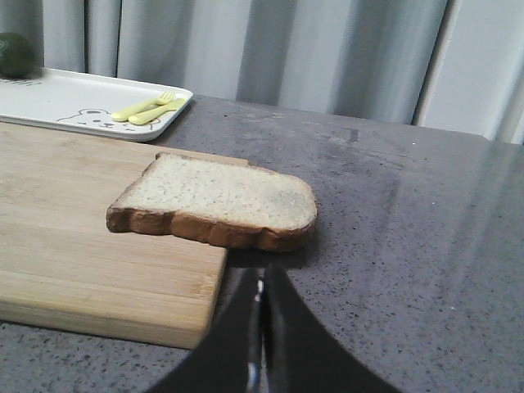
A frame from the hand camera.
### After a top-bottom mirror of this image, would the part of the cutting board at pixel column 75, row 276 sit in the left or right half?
Left

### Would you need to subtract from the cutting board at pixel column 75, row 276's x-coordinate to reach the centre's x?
No

